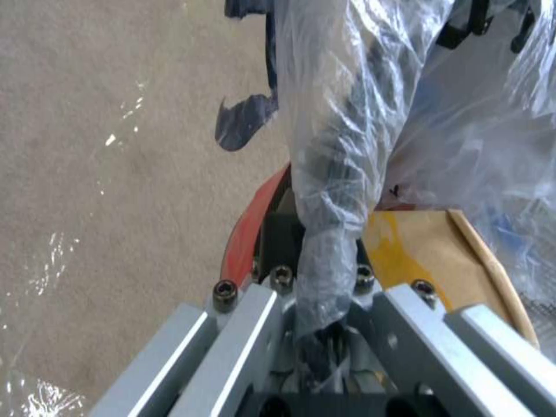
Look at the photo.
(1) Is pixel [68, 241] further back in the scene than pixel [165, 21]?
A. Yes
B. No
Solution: B. No
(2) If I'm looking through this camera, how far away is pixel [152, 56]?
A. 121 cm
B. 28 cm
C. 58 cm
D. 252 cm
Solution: C. 58 cm
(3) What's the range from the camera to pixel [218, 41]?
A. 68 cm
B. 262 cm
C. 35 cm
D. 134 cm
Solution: A. 68 cm
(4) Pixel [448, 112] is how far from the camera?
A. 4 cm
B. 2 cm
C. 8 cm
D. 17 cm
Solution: D. 17 cm
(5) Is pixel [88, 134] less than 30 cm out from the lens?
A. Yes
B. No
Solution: B. No
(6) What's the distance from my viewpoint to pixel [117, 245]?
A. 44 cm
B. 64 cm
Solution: A. 44 cm
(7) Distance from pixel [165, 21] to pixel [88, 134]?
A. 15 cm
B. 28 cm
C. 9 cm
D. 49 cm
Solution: B. 28 cm
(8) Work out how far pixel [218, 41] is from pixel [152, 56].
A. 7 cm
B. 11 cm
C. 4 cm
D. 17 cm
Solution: D. 17 cm
